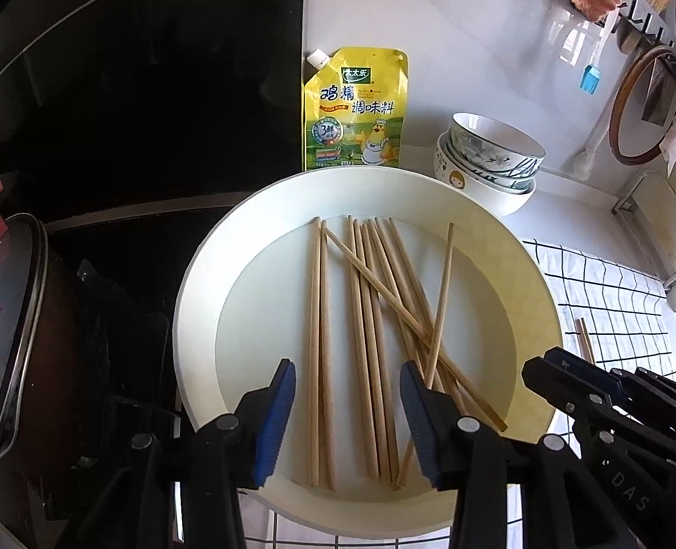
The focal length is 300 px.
Of the two, the spot at pixel (x=331, y=103) and the spot at pixel (x=267, y=269), which one is farther back?
A: the spot at pixel (x=267, y=269)
B: the spot at pixel (x=331, y=103)
Answer:
B
Tell me the distance between the camera and the spot at pixel (x=202, y=112).
A: 247 millimetres
B: 121 millimetres
Answer:
A
Am I right that the spot at pixel (x=465, y=449) is closer to the camera than the spot at pixel (x=221, y=111), or not?
A: Yes
B: No
Answer:
A
Where along the depth axis is the spot at pixel (x=263, y=230), counting from the camera?
A: 263 millimetres
B: 132 millimetres
Answer:
A
What distance is the spot at pixel (x=399, y=368) from the camera at?
A: 219 millimetres
B: 129 millimetres
Answer:
A
